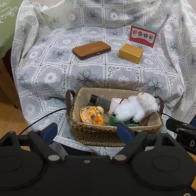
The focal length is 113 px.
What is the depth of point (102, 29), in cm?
57.1
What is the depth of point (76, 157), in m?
0.06
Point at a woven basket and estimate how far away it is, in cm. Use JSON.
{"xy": [98, 135], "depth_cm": 24.4}
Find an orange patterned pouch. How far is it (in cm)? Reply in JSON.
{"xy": [91, 115], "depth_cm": 27.9}
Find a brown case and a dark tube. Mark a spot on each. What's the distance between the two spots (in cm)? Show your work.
Brown case: at (91, 49), depth ≈ 40.7 cm
Dark tube: at (99, 100), depth ≈ 35.8 cm
Difference across the image ≈ 19.4 cm
Depth difference = 40.7 - 35.8 = 4.9 cm
Straight-line distance = √(difference across the image² + depth difference²) = √(19.4² + 4.9²) = 20.0 cm
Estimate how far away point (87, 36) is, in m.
0.53
